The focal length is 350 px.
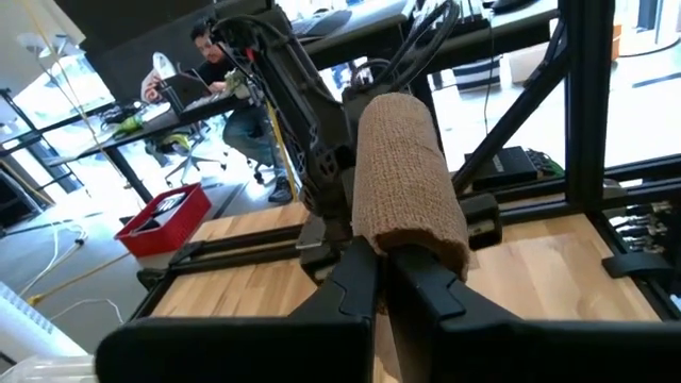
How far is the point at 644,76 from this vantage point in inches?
84.13

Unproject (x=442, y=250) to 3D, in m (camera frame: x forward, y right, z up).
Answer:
(0.094, 0.027, -0.015)

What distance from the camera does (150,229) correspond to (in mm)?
2340

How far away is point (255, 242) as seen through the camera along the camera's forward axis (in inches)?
26.64

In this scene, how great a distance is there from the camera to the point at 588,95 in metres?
0.384

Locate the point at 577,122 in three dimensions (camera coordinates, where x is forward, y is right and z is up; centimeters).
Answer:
(40.6, 27.8, 8.6)

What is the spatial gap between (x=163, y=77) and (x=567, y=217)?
10.528ft

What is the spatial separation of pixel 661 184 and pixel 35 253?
165.77 inches

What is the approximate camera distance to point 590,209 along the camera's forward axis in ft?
1.520

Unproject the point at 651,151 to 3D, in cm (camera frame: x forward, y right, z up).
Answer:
(157.5, 142.5, 20.1)

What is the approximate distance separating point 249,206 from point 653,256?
2.342m

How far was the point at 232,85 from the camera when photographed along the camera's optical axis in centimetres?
176.1

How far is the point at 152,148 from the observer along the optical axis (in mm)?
3178

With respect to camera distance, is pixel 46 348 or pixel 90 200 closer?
pixel 46 348

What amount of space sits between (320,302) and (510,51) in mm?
771

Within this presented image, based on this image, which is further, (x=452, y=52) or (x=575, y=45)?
(x=452, y=52)

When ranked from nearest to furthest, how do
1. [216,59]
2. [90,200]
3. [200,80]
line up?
[200,80], [216,59], [90,200]

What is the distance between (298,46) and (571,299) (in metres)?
0.441

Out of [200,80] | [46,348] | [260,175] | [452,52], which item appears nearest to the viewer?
[452,52]

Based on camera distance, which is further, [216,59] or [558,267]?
[216,59]

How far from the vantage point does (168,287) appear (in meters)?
0.662

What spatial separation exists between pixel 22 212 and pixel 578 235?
16.094ft

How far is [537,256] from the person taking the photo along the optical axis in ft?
1.439
